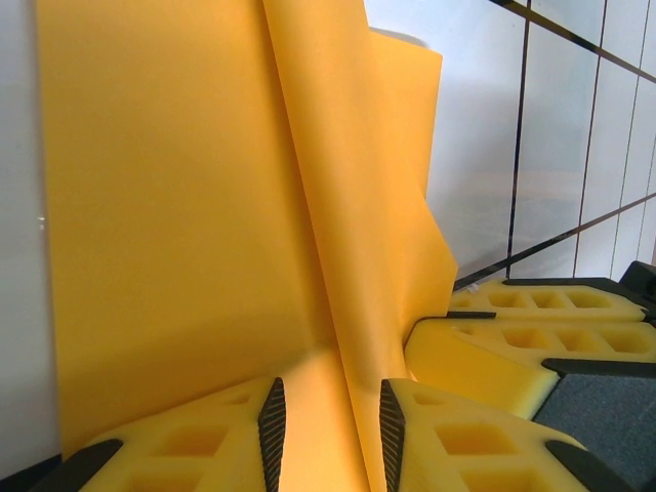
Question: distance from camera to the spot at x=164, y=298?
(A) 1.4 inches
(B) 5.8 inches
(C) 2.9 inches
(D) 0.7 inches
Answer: (C) 2.9 inches

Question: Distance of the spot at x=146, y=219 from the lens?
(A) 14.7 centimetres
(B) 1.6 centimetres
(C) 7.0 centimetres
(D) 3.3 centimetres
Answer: (C) 7.0 centimetres

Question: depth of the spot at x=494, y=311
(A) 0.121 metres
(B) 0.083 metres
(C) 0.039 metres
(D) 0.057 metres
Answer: (A) 0.121 metres

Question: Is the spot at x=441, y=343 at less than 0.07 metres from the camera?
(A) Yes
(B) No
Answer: (B) No

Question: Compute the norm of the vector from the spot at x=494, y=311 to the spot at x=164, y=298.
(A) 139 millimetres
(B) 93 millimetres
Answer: (B) 93 millimetres

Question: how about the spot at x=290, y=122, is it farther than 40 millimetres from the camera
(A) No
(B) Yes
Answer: (B) Yes

